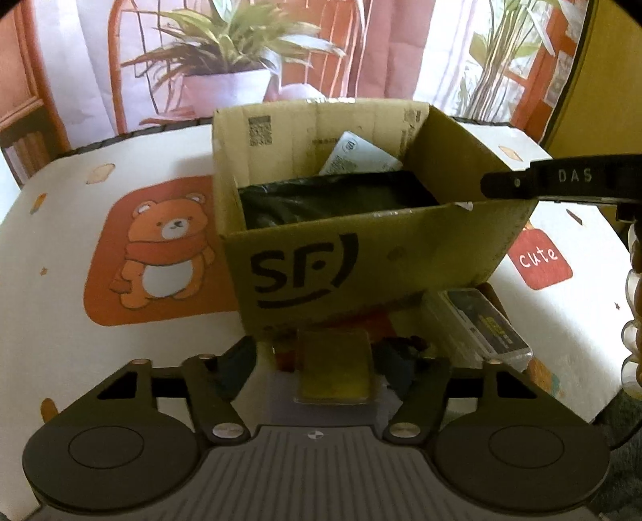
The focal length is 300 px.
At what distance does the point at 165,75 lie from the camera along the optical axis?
1.140ft

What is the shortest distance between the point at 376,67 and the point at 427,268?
1.334 ft

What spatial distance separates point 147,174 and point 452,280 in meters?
0.340

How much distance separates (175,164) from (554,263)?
1.496 feet

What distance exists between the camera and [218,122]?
0.191 m

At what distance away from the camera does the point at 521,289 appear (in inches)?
9.21

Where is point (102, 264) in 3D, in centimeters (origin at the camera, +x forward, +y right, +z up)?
(22.4, -19.3, 0.7)

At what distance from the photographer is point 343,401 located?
148mm

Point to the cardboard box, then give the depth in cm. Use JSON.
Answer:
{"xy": [401, 257], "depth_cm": 15.3}

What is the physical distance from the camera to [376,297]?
0.178 meters

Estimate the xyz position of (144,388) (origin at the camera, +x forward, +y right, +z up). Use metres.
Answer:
(0.071, -0.049, -0.033)

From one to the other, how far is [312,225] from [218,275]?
0.132m

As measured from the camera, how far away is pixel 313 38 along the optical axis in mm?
350

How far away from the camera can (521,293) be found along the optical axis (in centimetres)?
23.2

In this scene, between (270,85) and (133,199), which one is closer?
(133,199)

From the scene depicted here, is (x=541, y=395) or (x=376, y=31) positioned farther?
(x=376, y=31)

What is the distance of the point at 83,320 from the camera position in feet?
0.620

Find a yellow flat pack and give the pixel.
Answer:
(333, 367)

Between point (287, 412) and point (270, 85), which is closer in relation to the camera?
point (287, 412)
